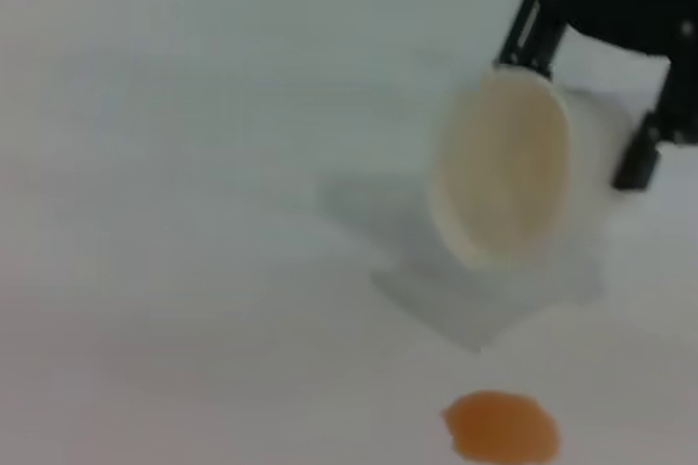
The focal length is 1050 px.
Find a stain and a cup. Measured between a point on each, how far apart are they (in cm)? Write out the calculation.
Stain: pixel (502, 429), depth ≈ 37.8 cm
Cup: pixel (529, 152), depth ≈ 40.6 cm
Gap in the image plane ≈ 10.0 cm
Depth gap = 40.6 - 37.8 = 2.8 cm
Distance = √(gap in the image plane² + depth gap²) = √(10.0² + 2.8²) = 10.4 cm
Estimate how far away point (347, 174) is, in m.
0.526
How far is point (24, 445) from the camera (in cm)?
35.5
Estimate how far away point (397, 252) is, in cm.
46.9
